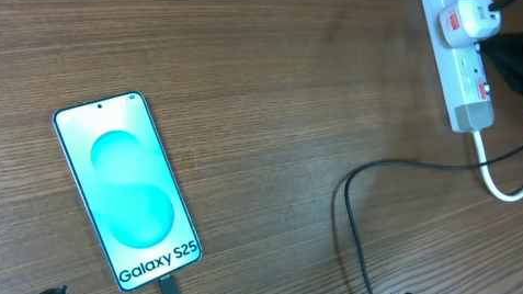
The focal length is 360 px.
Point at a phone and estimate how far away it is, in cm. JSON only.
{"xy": [105, 128], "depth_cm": 27.1}
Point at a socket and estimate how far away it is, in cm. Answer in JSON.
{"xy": [458, 61], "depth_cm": 42.3}
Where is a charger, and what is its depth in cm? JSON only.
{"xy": [468, 23], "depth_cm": 39.0}
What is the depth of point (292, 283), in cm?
33.0
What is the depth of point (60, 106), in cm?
26.8
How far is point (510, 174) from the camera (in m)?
0.480
